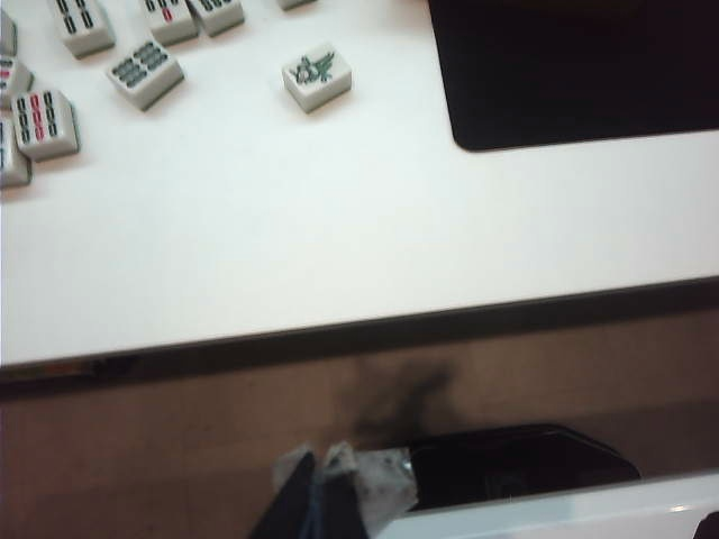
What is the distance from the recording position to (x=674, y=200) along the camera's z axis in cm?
39.2

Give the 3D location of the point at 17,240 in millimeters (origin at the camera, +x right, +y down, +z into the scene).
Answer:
(-245, -21, 357)

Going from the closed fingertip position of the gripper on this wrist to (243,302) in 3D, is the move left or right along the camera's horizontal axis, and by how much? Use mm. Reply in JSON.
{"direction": "left", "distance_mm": 78}

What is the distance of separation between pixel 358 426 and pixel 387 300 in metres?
0.743

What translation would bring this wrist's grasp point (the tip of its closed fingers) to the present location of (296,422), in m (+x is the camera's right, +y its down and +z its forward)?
(-0.139, 0.271, 0.942)

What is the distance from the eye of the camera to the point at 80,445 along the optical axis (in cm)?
100.1

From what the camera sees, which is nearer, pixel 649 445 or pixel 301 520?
pixel 301 520

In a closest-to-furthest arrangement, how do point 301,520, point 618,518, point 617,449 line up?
point 301,520 → point 618,518 → point 617,449

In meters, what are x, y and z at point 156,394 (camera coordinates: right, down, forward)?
(-0.429, 0.250, 1.035)

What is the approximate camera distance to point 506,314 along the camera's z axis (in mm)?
1117

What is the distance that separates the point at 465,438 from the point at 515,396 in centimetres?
16.4

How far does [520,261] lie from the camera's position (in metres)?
0.372

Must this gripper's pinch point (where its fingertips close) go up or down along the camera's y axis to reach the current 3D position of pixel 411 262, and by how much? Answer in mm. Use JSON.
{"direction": "up", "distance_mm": 44}

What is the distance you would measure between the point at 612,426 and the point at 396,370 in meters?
0.462

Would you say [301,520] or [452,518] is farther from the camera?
[452,518]

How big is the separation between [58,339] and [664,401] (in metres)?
1.133

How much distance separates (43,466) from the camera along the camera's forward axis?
3.238 feet

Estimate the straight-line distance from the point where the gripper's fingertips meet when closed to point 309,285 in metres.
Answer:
0.268

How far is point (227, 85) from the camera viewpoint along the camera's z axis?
0.398m

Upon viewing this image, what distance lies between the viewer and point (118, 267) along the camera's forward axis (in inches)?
14.00

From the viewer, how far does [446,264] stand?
0.369 meters

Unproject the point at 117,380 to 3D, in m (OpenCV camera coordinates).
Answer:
(-0.510, 0.221, 1.038)

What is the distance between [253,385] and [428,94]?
2.628ft

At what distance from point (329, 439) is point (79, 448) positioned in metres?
0.487

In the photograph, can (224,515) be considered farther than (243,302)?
Yes

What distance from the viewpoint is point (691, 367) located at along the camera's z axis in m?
1.101

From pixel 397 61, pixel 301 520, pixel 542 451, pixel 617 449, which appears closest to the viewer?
pixel 301 520
